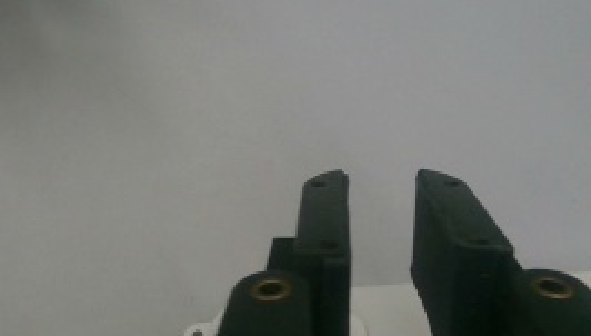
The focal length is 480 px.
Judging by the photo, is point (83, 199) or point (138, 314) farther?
point (83, 199)

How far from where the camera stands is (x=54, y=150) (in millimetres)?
238

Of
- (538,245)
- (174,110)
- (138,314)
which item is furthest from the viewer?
(174,110)

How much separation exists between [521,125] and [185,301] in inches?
7.70

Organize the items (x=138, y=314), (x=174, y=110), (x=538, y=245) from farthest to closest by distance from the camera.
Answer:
(x=174, y=110) > (x=538, y=245) > (x=138, y=314)

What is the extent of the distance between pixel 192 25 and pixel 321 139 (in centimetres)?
10.9

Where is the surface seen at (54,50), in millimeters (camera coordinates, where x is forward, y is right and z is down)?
(274, -131, -64)

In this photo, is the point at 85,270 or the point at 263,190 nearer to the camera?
the point at 85,270

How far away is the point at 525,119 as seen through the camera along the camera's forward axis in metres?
0.262

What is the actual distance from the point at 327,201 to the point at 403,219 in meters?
0.141

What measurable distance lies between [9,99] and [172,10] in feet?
0.334

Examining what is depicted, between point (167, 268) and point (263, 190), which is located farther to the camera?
point (263, 190)

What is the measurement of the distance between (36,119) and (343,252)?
0.222 m

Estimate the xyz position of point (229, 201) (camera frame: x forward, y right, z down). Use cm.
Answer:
(22.7, -3.0, 1.6)

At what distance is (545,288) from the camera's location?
7.0cm

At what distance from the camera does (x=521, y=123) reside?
260mm

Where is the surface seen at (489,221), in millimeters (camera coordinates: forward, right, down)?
(81, 34, 9)

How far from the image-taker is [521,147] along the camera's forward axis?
25.1 centimetres

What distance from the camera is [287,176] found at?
0.235 meters

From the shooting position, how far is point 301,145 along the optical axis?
0.808 ft

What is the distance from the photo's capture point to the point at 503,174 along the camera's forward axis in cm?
24.1

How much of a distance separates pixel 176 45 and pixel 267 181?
4.11 inches

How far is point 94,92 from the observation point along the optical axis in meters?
0.259
